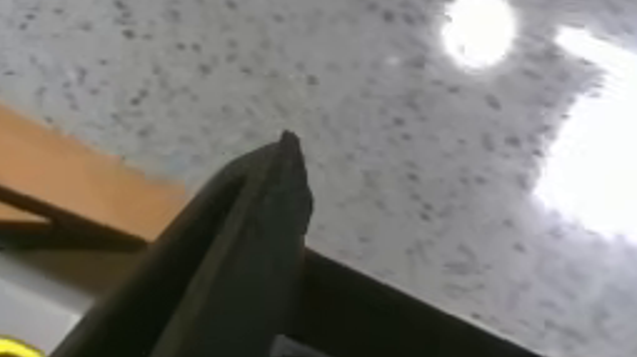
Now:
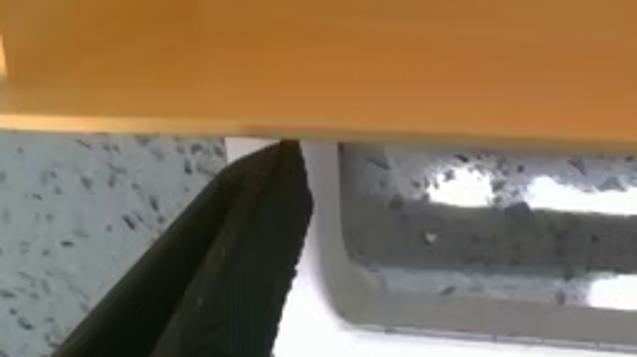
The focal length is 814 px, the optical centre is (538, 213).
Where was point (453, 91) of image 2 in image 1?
out of view
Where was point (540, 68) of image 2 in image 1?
out of view
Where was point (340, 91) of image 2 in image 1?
out of view
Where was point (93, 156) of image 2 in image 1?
out of view
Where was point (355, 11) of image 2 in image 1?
out of view
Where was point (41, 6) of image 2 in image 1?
out of view
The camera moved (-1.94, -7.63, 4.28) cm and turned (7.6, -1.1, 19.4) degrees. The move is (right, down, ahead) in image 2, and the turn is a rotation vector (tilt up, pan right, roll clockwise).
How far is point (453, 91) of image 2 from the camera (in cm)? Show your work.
In image 1: out of view, so can't triangulate
Depth by eye ~ 12.4 cm
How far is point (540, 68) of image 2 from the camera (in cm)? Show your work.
In image 1: out of view, so can't triangulate
Depth by eye ~ 14.1 cm
